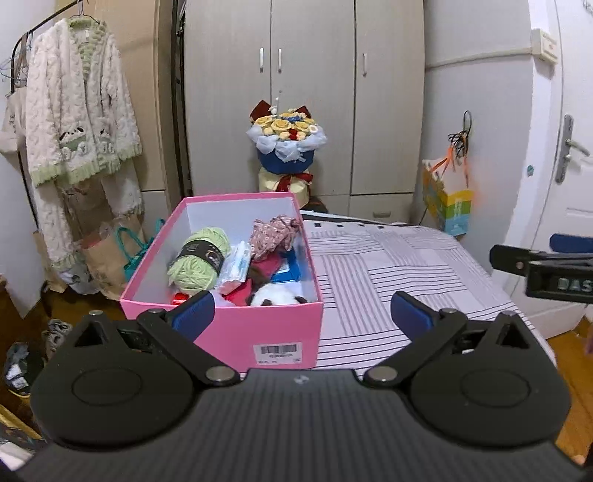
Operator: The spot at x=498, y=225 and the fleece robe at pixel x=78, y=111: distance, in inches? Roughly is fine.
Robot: About 59 in.
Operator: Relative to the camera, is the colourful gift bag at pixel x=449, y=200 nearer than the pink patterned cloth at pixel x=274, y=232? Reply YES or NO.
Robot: NO
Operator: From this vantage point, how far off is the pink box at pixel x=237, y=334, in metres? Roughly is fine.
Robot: That's 0.25 m.
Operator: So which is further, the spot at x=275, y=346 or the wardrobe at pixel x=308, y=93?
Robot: That would be the wardrobe at pixel x=308, y=93.
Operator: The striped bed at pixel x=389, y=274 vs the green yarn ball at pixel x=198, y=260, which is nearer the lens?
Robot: The green yarn ball is closer.
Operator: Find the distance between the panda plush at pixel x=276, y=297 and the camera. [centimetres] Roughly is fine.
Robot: It's roughly 30 cm from the lens.
